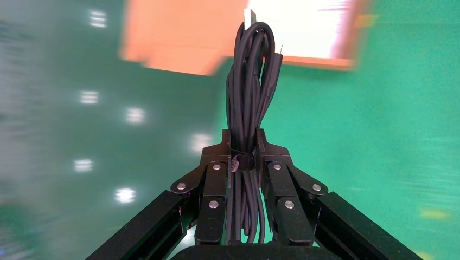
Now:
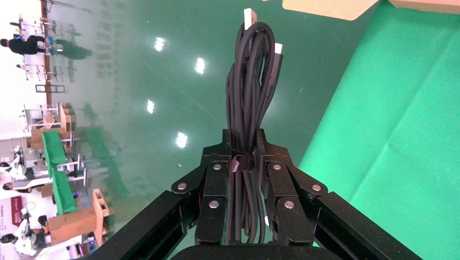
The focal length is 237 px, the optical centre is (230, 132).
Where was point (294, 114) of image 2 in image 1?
[152, 161]
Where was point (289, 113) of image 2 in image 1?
[147, 161]
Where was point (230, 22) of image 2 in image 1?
[76, 72]
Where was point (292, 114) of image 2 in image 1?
[150, 162]
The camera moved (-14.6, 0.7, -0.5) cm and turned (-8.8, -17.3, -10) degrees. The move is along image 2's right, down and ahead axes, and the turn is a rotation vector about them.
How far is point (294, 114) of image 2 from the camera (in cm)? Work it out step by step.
Same point in image 1: (152, 161)
Lens distortion: small
With the camera's turn undone = (152, 161) rotated by (8.8, 17.3, 10) degrees = (226, 117)
Shift in x = 226 − 294 = -68 px
Pixels from centre = 226 − 230 = -4 px
Depth = (focal length × move right − pixels from centre × move ahead) / shift = (237 × (-14.6) − (-4) × (-0.5)) / (-68) = (-3460.2 − 2) / (-68) = -3462.2 / (-68) = 50.9 cm
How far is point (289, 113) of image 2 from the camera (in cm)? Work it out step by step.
Same point in image 1: (147, 161)
Lens distortion: small
With the camera's turn undone = (147, 161) rotated by (8.8, 17.3, 10) degrees = (221, 116)
Shift in x = 221 − 289 = -68 px
Pixels from centre = 221 − 230 = -9 px
Depth = (focal length × move right − pixels from centre × move ahead) / shift = (237 × (-14.6) − (-9) × (-0.5)) / (-68) = (-3460.2 − 4.5) / (-68) = -3464.7 / (-68) = 51.0 cm
